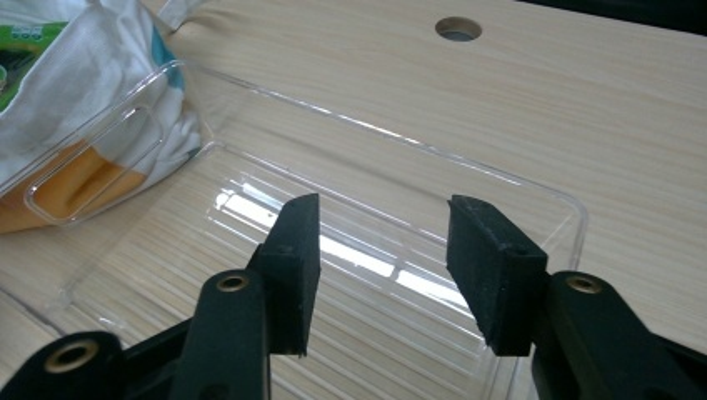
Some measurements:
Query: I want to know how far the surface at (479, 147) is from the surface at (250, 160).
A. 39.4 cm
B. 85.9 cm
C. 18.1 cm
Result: C.
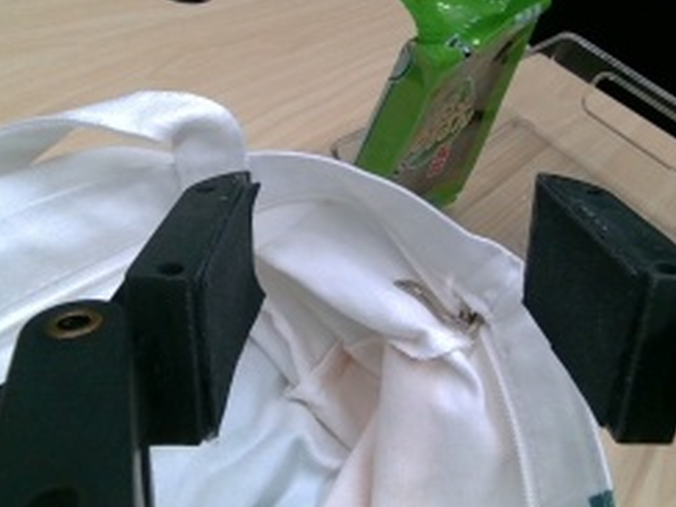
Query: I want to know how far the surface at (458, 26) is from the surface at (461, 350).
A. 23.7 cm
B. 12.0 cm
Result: B.
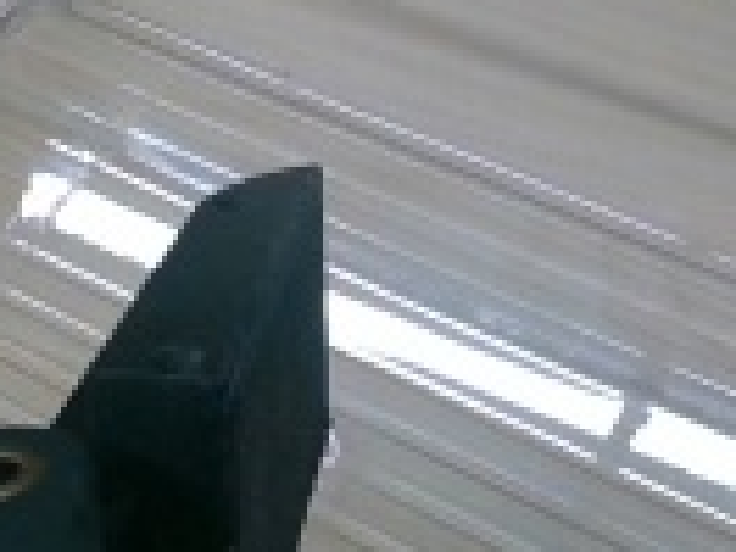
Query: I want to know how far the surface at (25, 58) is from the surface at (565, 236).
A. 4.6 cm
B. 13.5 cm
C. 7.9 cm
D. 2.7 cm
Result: B.
